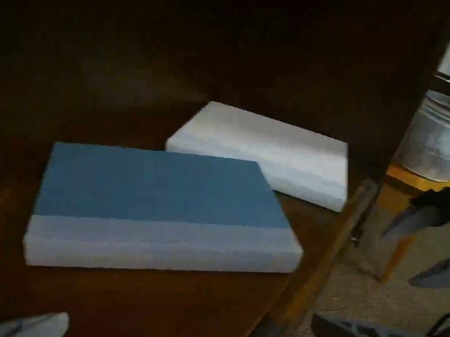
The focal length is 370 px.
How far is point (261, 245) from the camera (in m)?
0.336
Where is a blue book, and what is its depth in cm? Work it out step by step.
Pixel: (156, 203)
Edges: (34, 204), (284, 214)
Size in pixels = sqrt((284 - 34)^2 + (214 - 204)^2) = 250 px
Real size: about 24.0 cm
Distance from the camera = focal length * real size / size in pixels = 370 * 24.0 / 250 = 35.5 cm
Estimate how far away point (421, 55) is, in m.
0.476
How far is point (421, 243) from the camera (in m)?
1.832
